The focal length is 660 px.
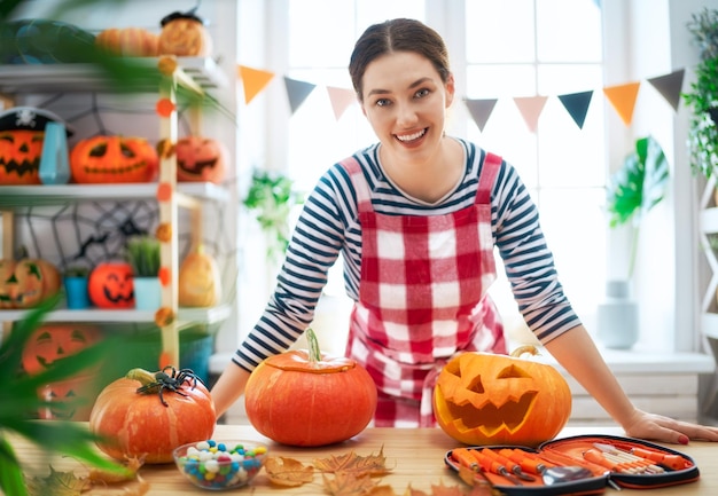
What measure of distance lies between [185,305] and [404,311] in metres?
1.12

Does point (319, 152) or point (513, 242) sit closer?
point (513, 242)

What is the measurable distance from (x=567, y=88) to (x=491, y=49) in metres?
0.34

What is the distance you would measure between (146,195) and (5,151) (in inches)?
17.7

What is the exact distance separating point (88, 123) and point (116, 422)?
73.9 inches

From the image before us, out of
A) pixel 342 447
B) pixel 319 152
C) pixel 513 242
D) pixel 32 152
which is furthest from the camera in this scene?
pixel 319 152

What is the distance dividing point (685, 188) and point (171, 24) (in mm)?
1827

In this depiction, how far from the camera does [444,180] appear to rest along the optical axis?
127 cm

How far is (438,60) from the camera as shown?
1.20 meters

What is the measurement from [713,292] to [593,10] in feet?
3.99

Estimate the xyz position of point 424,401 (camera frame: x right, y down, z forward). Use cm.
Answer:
(13, 31, 131)

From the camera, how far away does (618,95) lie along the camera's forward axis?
2.28 meters

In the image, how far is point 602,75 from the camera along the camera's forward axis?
2.64 meters

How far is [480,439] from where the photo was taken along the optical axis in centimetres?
91

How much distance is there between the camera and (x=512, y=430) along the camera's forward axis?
0.91 meters

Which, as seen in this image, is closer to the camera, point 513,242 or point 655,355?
point 513,242

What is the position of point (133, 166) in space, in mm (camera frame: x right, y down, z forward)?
(-735, -266, 2143)

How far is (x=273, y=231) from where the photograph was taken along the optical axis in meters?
2.55

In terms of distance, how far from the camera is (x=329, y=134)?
8.80 ft

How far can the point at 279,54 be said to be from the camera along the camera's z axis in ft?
8.76

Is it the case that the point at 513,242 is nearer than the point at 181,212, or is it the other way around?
the point at 513,242

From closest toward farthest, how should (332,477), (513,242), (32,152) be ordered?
(332,477), (513,242), (32,152)

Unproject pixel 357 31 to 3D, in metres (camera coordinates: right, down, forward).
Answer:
(-0.01, -0.88, 2.67)
